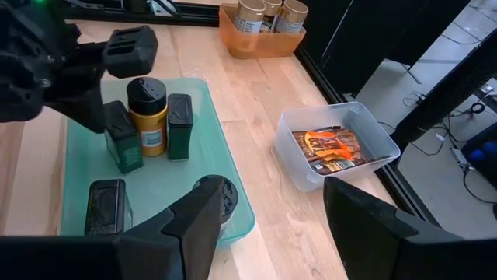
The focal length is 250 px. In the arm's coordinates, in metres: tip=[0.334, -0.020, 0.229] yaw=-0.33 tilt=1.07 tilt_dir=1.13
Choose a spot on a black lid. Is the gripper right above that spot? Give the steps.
Black lid: at (145, 89)
Where the gripper would land: below the picture
Error right in the picture ~ -0.115 m
Error up in the picture ~ 0.181 m
Picture right, in the arm's axes = (cos(yaw), sin(yaw)) = (cos(-0.33), sin(-0.33)) = (0.946, -0.324)
Picture up, in the arm's axes = (-sin(yaw), cos(yaw)) = (0.324, 0.946)
Move = error right * picture right + error up * picture up = -0.115 * (0.946, -0.324) + 0.181 * (0.324, 0.946) = (-0.050, 0.208) m
Target = tip + move = (0.334, -0.020) + (-0.050, 0.208) = (0.284, 0.188) m
Length of the move = sqrt((-0.050)**2 + 0.208**2) = 0.214 m
Lined up (within 0.02 m)? 0.214 >= 0.02, so no
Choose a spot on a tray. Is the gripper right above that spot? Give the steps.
Tray: at (159, 183)
Where the gripper would land: below the picture
Error right in the picture ~ -0.095 m
Error up in the picture ~ 0.124 m
Picture right, in the arm's axes = (cos(yaw), sin(yaw)) = (cos(-0.33), sin(-0.33)) = (0.946, -0.324)
Picture up, in the arm's axes = (-sin(yaw), cos(yaw)) = (0.324, 0.946)
Move = error right * picture right + error up * picture up = -0.095 * (0.946, -0.324) + 0.124 * (0.324, 0.946) = (-0.050, 0.148) m
Target = tip + move = (0.334, -0.020) + (-0.050, 0.148) = (0.284, 0.128) m
Length of the move = sqrt((-0.050)**2 + 0.148**2) = 0.156 m
Lined up (within 0.02 m)? 0.156 >= 0.02, so no
